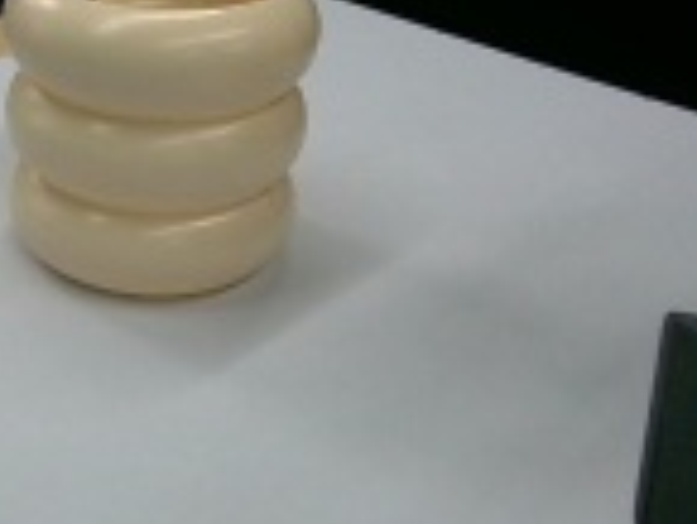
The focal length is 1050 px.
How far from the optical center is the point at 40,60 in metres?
0.31

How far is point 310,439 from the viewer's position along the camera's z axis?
30.1 cm

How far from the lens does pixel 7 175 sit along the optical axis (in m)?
0.41

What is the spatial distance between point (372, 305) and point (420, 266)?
0.114 feet

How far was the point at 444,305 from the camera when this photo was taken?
0.38 meters

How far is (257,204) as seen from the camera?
0.35 m

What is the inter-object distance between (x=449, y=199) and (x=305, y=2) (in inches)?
5.47

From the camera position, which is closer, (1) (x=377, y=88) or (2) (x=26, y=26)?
(2) (x=26, y=26)

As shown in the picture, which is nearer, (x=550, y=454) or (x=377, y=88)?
(x=550, y=454)

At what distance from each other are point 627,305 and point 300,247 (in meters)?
0.12

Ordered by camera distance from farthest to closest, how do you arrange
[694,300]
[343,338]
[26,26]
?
[694,300] > [343,338] > [26,26]

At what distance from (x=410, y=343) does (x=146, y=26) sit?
0.13 meters

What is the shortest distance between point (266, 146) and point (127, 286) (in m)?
0.06

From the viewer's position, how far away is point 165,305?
34.8 cm

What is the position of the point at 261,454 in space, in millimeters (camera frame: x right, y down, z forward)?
(-25, 54, 292)

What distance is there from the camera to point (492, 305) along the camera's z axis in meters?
0.38

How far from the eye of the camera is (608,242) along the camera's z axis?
0.43 metres

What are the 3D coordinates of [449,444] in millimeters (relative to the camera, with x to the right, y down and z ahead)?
(28, 53, 311)

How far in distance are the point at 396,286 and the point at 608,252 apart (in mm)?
94

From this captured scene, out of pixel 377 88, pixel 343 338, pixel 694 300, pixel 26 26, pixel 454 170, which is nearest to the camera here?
pixel 26 26

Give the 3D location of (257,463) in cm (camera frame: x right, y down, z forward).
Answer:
(-2.6, 5.6, 28.9)

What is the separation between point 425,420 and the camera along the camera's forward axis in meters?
0.32

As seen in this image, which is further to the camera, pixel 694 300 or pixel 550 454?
pixel 694 300
